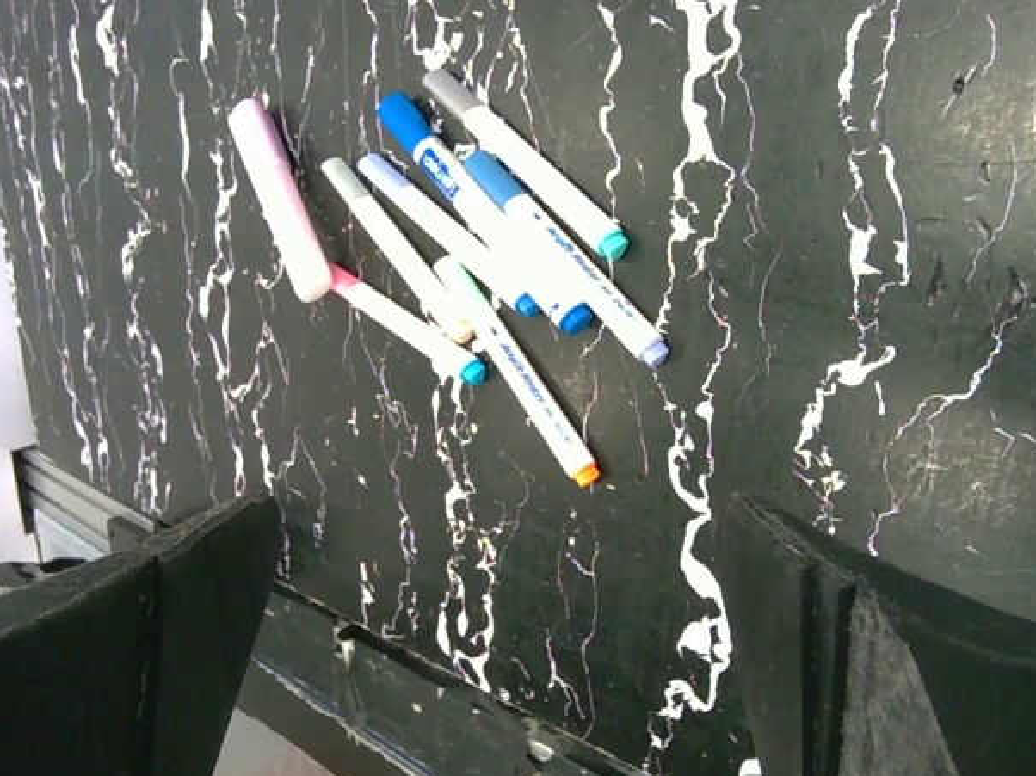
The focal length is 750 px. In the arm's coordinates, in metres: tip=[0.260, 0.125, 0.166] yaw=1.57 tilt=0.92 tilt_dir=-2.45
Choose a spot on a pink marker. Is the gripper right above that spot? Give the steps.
Pink marker: at (253, 133)
Where the gripper would land: (781, 396)
Gap right in the picture ≈ -0.284 m
Gap up in the picture ≈ 0.113 m
Picture right, in the arm's axes = (cos(yaw), sin(yaw)) = (cos(1.57), sin(1.57)) = (0.001, 1.000)
Picture up, in the arm's axes = (-sin(yaw), cos(yaw)) = (-1.000, 0.001)
Move = gap right × picture right + gap up × picture up = -0.284 × (0.001, 1.000) + 0.113 × (-1.000, 0.001) = (-0.113, -0.284) m
New position = tip + move = (0.260, 0.125) + (-0.113, -0.284) = (0.147, -0.159) m
Length of the move = √((-0.113)² + (-0.284)²) = 0.306 m
Lined up (within 0.02 m)? 0.306 ≥ 0.02, so no
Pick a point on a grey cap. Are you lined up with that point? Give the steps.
Grey cap: at (456, 98)
Where the gripper would land: (781, 396)
Gap right in the picture ≈ -0.142 m
Gap up in the picture ≈ 0.114 m
Picture right, in the arm's axes = (cos(yaw), sin(yaw)) = (cos(1.57), sin(1.57)) = (0.001, 1.000)
Picture up, in the arm's axes = (-sin(yaw), cos(yaw)) = (-1.000, 0.001)
Move = gap right × picture right + gap up × picture up = -0.142 × (0.001, 1.000) + 0.114 × (-1.000, 0.001) = (-0.114, -0.142) m
New position = tip + move = (0.260, 0.125) + (-0.114, -0.142) = (0.146, -0.017) m
Length of the move = √((-0.114)² + (-0.142)²) = 0.182 m
Lined up (within 0.02 m)? 0.182 ≥ 0.02, so no
